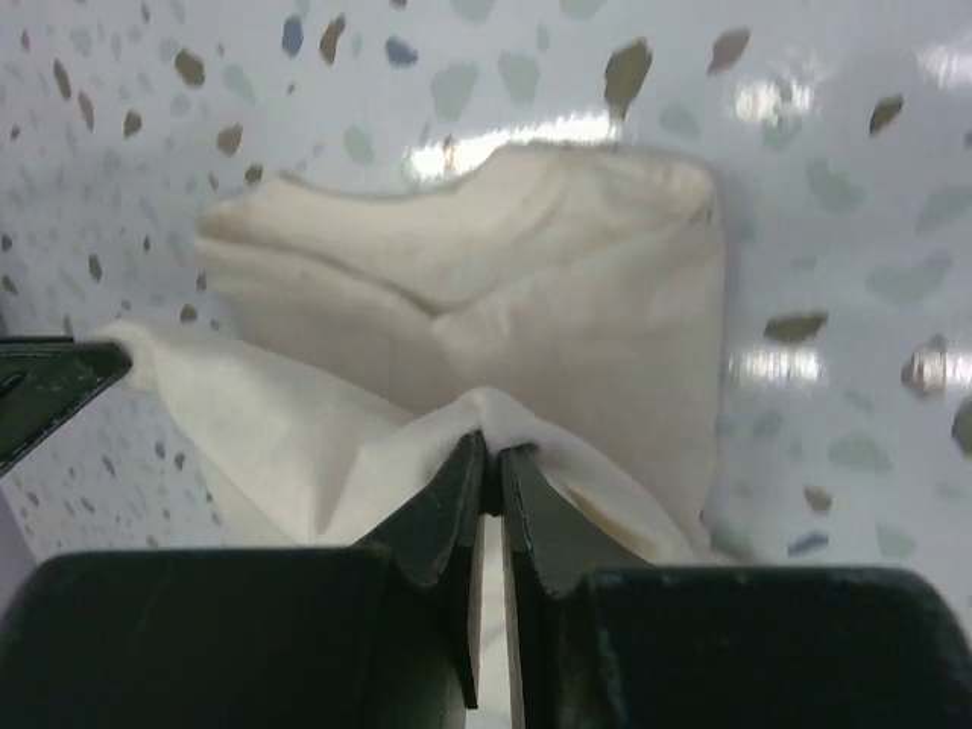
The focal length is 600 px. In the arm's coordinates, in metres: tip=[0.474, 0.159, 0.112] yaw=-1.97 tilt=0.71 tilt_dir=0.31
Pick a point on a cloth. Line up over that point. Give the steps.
Cloth: at (535, 302)
Going straight down, the gripper lands at: (612, 348)
Gap right in the image ≈ -0.032 m
Gap up in the image ≈ 0.014 m
Image right, in the arm's axes = (cos(yaw), sin(yaw)) = (cos(-1.97), sin(-1.97)) = (-0.389, -0.921)
Image up, in the arm's axes = (-sin(yaw), cos(yaw)) = (0.921, -0.389)
Move = gap right · image right + gap up · image up = -0.032 · (-0.389, -0.921) + 0.014 · (0.921, -0.389) = (0.025, 0.024) m
New position = tip + move = (0.474, 0.159) + (0.025, 0.024) = (0.499, 0.183) m
Distance to move = √(0.025² + 0.024²) = 0.035 m
Lined up before the move (within 0.02 m)? 0.035 ≥ 0.02, so no
